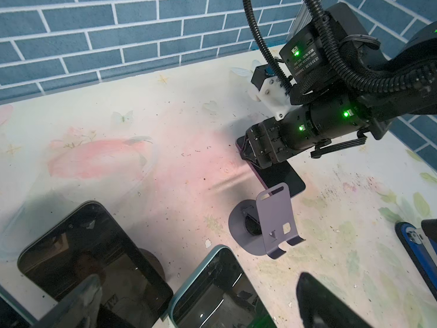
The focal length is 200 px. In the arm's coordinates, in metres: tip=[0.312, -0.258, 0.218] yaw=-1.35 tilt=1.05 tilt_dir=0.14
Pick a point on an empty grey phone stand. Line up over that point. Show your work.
Empty grey phone stand: at (274, 219)
Spot straight below the gripper: (182, 293)
Error right in the image ≈ 0.127 m
Error up in the image ≈ 0.082 m
Image right, in the arm's axes = (cos(yaw), sin(yaw)) = (cos(-1.35), sin(-1.35)) = (0.219, -0.976)
Image up, in the arm's axes = (-sin(yaw), cos(yaw)) = (0.976, 0.219)
Move = error right * image right + error up * image up = 0.127 * (0.219, -0.976) + 0.082 * (0.976, 0.219) = (0.108, -0.106) m
New position = tip + move = (0.312, -0.258) + (0.108, -0.106) = (0.420, -0.364) m
Distance to move = sqrt(0.108^2 + (-0.106)^2) = 0.151 m
Lined up before the move (within 0.02 m)? 0.151 >= 0.02, so no
